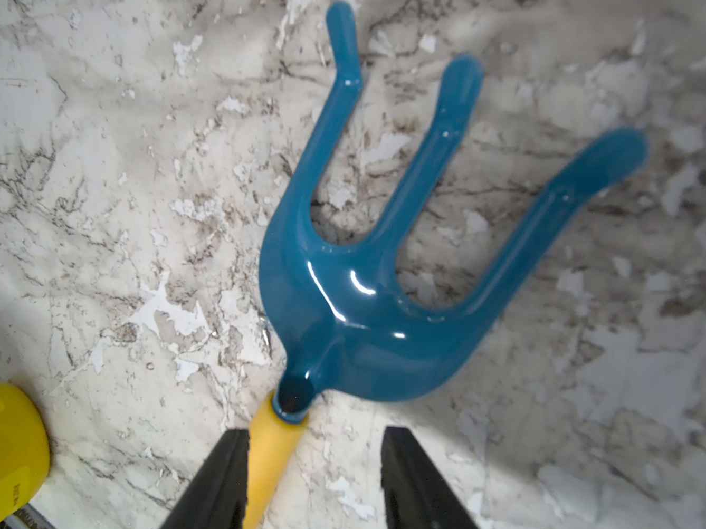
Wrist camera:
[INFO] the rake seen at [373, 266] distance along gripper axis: 1.2 inches
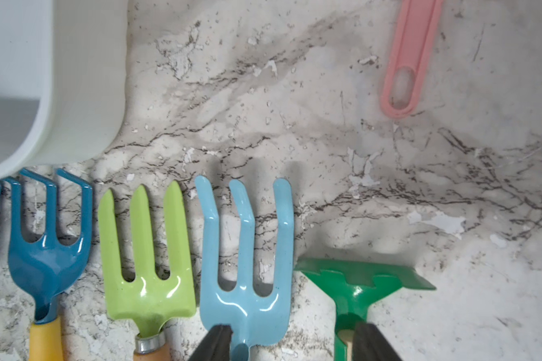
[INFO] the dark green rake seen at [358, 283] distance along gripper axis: 2.2 inches
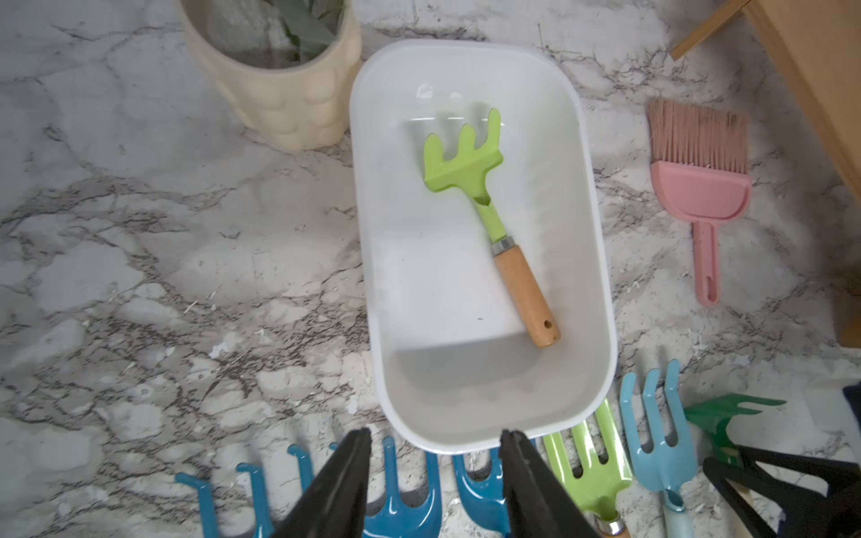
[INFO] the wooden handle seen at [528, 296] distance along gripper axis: 5.6 inches
